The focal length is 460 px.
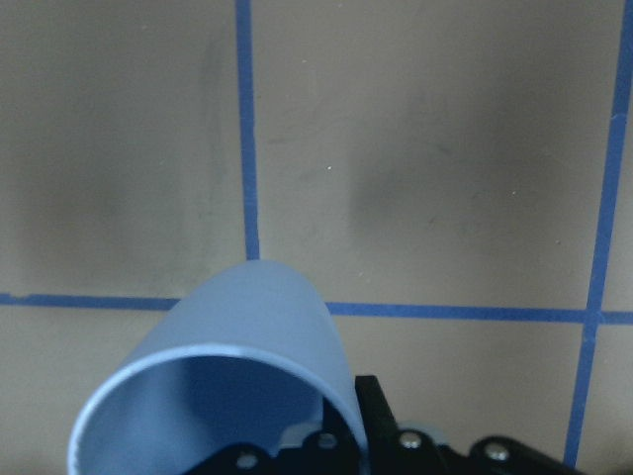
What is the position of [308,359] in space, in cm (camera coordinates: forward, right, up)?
(12.7, -0.3, -3.3)

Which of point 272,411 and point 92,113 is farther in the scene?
point 92,113

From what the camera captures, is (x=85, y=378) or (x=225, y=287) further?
(x=85, y=378)

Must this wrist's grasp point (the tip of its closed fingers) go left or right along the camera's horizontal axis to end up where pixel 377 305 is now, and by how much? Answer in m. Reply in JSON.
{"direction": "right", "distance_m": 0.030}

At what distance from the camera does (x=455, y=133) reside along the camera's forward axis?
29.2 centimetres

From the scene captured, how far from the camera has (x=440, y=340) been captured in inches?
12.86

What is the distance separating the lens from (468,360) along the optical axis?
0.329m

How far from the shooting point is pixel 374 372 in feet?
1.105

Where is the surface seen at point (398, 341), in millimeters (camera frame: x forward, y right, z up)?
(329, 58, -74)

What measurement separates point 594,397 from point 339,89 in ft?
0.924

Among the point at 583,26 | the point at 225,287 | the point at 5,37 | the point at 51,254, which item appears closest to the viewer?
the point at 225,287

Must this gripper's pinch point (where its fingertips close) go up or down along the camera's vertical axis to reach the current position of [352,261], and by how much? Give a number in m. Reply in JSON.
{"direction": "up", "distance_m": 0.042}

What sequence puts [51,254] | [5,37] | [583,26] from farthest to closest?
[51,254]
[5,37]
[583,26]

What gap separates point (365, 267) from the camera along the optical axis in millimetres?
317

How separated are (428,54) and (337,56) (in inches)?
2.20

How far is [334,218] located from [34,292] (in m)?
0.231

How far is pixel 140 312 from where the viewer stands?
1.110 feet

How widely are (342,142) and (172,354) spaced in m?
0.208

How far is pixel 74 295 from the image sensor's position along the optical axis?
0.338 meters

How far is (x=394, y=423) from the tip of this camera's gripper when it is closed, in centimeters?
3.8

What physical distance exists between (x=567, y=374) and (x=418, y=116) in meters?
0.211

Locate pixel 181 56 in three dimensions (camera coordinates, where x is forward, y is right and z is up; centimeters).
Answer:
(29.1, -8.7, 11.6)

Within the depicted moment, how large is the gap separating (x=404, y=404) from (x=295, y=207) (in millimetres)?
168

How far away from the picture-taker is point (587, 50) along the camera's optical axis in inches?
10.81

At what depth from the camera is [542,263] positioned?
1.011 ft

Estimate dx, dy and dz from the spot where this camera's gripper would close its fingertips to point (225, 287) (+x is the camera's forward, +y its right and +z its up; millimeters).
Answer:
(13, -47, 39)

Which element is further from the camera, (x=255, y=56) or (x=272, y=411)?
(x=255, y=56)
